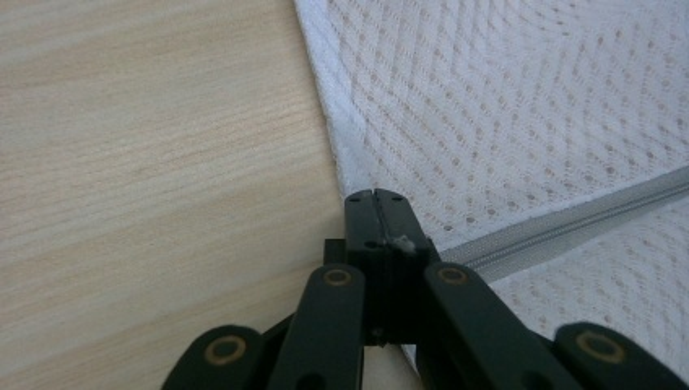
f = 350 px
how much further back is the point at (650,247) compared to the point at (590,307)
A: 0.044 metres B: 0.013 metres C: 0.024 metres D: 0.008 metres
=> C: 0.024 metres
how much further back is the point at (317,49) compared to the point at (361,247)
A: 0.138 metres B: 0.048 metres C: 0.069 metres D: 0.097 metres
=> B: 0.048 metres
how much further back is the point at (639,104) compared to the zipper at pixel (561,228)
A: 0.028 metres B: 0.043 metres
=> A: 0.028 metres
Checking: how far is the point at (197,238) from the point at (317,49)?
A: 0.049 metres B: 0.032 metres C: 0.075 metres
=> C: 0.075 metres
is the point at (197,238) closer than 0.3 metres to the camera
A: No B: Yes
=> B: Yes
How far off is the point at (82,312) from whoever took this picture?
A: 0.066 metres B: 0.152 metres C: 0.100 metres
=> C: 0.100 metres
